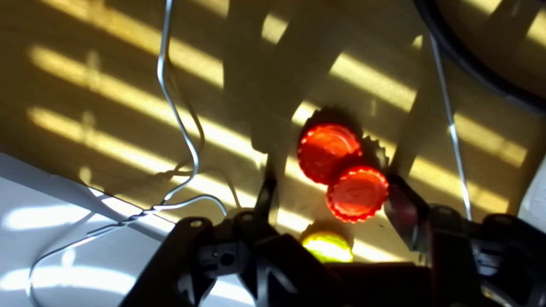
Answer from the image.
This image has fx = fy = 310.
### Quick one: depth of point (437,44)?
(a) 22.1 cm
(b) 6.0 cm
(c) 9.2 cm
(d) 14.3 cm
d

### How far does point (167,289) lie from the point of view of this shot?
(a) 17.0 cm
(b) 4.2 cm
(c) 8.4 cm
(d) 2.1 cm
c

### Please estimate how far point (326,136) lies from point (437,44).
(a) 6.5 cm
(b) 10.9 cm
a

